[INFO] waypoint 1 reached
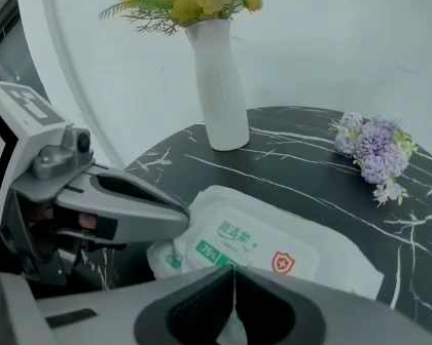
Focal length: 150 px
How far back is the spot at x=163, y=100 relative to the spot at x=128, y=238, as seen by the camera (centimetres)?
It's 40.8 cm deeper.
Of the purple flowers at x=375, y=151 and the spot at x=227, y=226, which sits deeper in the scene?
Looks like the purple flowers at x=375, y=151.
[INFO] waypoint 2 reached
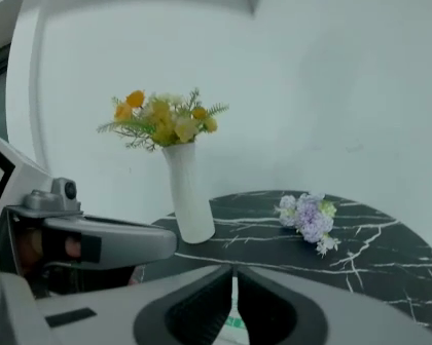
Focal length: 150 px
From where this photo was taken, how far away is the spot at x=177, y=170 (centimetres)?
The depth is 34.8 cm.
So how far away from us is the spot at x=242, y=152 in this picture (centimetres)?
Close to 69.8 cm.
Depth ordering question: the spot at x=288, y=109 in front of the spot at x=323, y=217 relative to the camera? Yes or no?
no
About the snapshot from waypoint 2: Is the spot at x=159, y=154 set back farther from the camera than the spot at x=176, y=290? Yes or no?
yes
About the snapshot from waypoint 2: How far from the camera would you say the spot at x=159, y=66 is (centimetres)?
About 53.1 cm.
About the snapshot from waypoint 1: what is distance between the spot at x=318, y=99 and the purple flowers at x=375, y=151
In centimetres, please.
That's roughly 46.6 cm.
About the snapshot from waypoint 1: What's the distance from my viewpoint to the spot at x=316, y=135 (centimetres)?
30.6 cm, roughly.
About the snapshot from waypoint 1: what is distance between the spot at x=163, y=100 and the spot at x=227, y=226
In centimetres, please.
It's about 52.2 cm.
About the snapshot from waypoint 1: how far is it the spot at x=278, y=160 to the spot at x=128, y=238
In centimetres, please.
approx 25.1 cm
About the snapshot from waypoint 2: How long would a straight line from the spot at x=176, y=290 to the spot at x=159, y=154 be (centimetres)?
55.6 cm
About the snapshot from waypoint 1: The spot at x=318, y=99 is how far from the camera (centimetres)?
50.8 cm from the camera.
